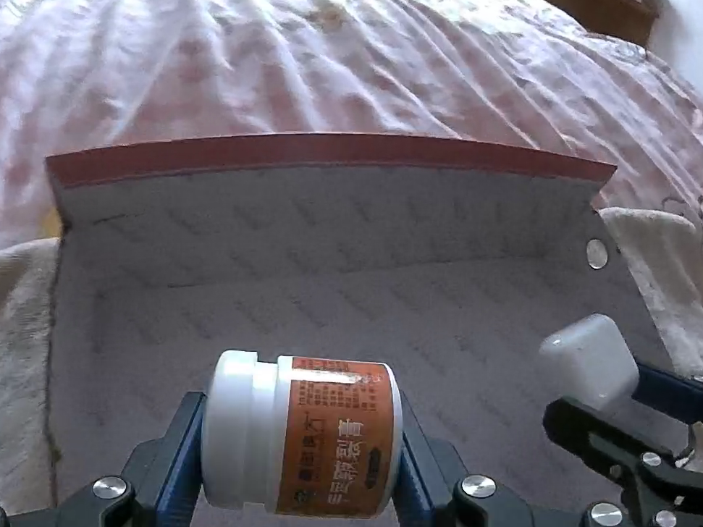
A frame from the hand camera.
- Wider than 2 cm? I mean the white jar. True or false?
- True
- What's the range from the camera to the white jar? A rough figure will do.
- About 9 cm
